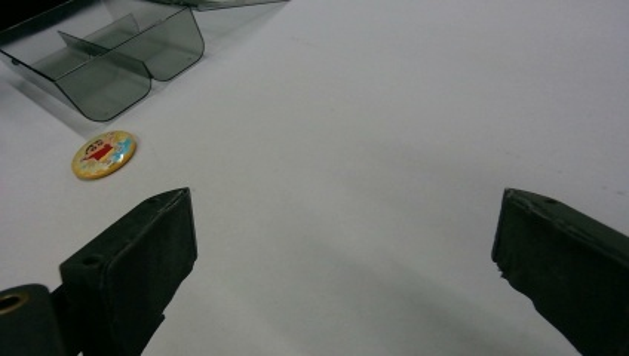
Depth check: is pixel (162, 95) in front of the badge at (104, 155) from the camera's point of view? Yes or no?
no
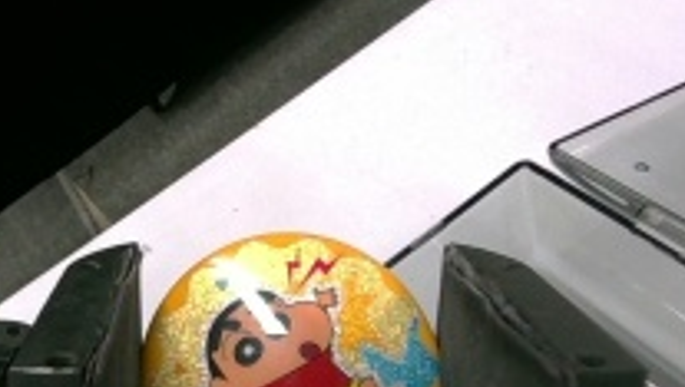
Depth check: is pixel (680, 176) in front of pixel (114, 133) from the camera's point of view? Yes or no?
yes
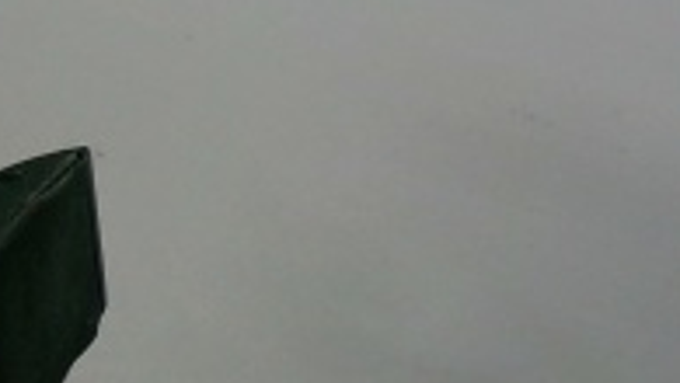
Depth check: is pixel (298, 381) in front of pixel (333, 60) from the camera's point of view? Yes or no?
yes
